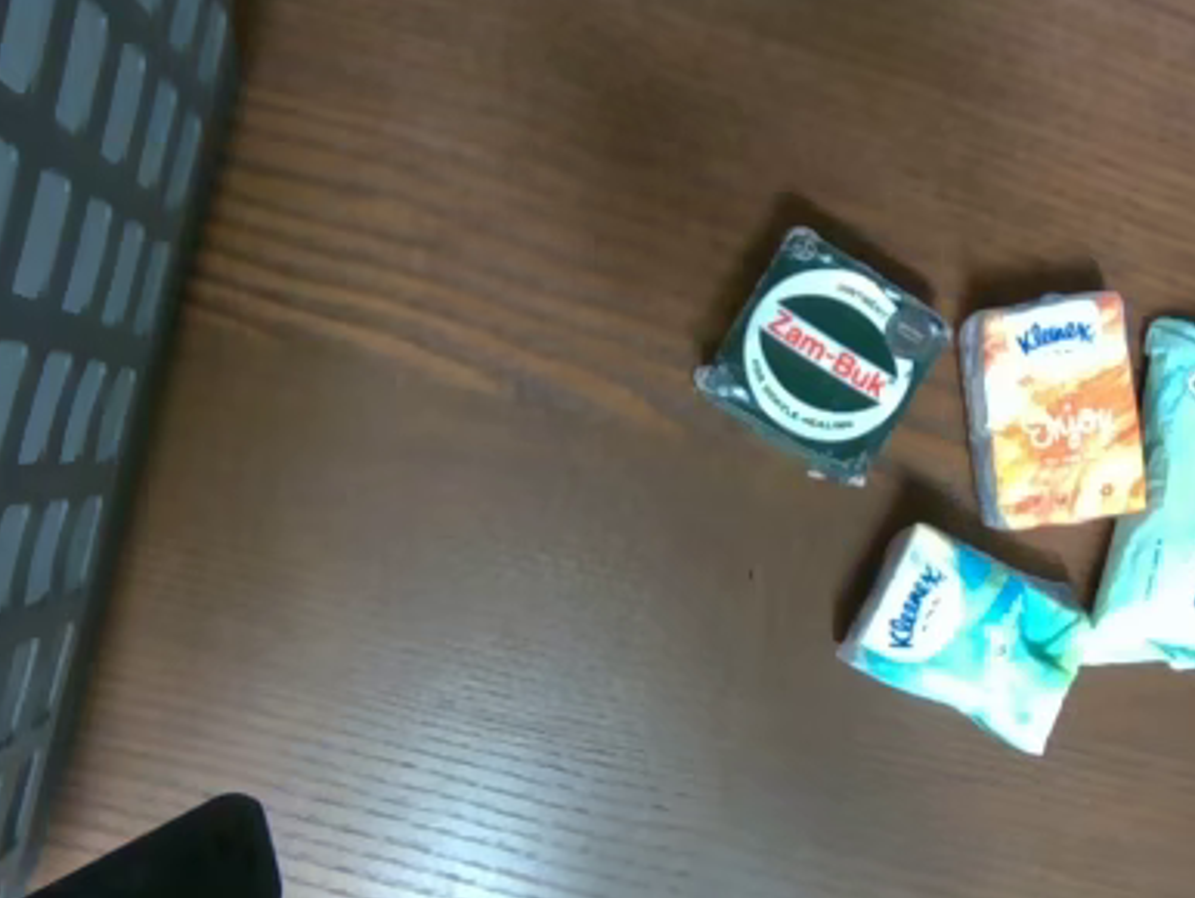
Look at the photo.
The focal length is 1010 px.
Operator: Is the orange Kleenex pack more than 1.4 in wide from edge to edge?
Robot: Yes
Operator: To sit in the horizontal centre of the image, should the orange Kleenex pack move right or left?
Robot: Left
